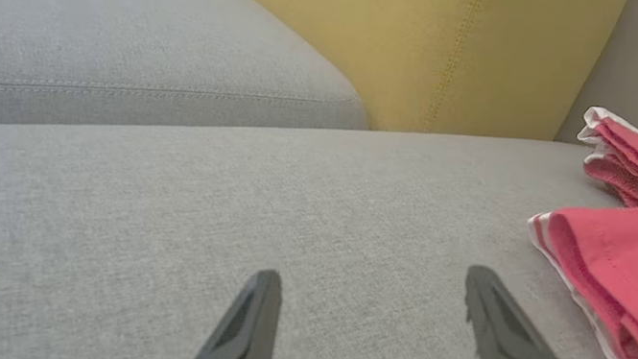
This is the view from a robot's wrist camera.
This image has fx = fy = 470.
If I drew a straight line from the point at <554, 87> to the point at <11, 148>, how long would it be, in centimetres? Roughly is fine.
Approx. 65 centimetres.
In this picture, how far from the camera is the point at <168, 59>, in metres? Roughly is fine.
Approx. 0.53 metres.
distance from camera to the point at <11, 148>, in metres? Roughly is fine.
Approx. 0.27 metres.
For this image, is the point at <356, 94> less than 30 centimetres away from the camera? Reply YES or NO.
NO.
